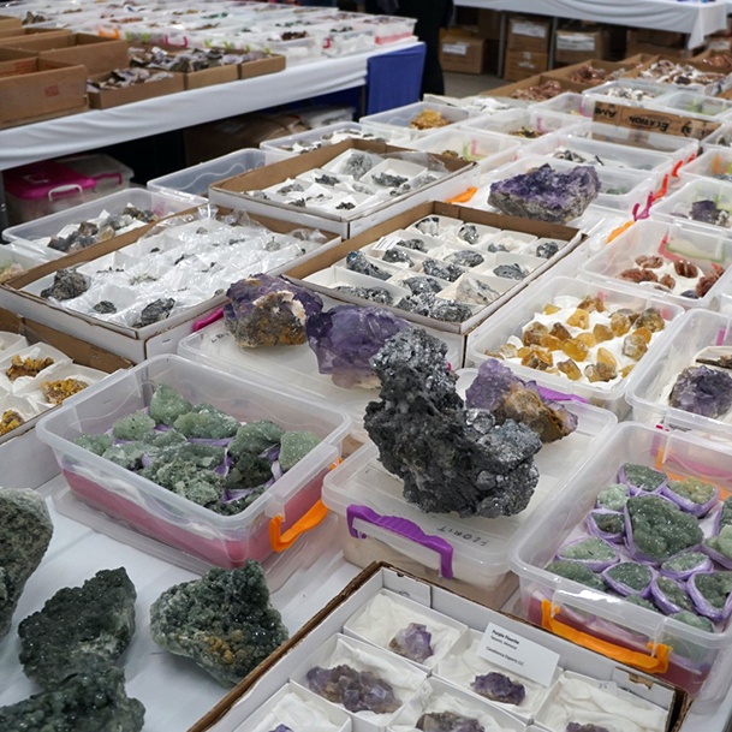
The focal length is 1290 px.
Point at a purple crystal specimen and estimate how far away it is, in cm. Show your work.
Pixel: (547, 194)
Endpoints: (488, 200), (599, 188)
Size in the image = √((599 − 488)² + (200 − 188)²) = 112 px
Physical size ≈ 19.2 cm
Depth = focal length × physical size ÷ size in the image = 1290 × 19.2 ÷ 112 = 221.1 cm
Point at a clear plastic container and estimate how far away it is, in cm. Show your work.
Pixel: (171, 505)
Endpoints: (36, 433), (320, 481)
Size in the image = √((320 − 36)² + (481 − 433)²) = 288 px
Physical size ≈ 33.2 cm
Depth = focal length × physical size ÷ size in the image = 1290 × 33.2 ÷ 288 = 148.7 cm
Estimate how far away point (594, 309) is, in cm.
192.7
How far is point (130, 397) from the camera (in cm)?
166.0
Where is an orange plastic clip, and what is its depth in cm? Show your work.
Pixel: (605, 646)
Endpoints: (541, 618), (667, 667)
Size in the image = √((667 − 541)² + (667 − 618)²) = 135 px
Physical size ≈ 13.7 cm
Depth = focal length × physical size ÷ size in the image = 1290 × 13.7 ÷ 135 = 130.9 cm
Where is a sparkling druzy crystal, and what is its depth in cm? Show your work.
Pixel: (446, 436)
Endpoints: (376, 355), (513, 513)
Size in the image = √((513 − 376)² + (513 − 355)²) = 209 px
Physical size ≈ 22.1 cm
Depth = focal length × physical size ÷ size in the image = 1290 × 22.1 ÷ 209 = 136.4 cm
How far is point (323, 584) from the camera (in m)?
1.45
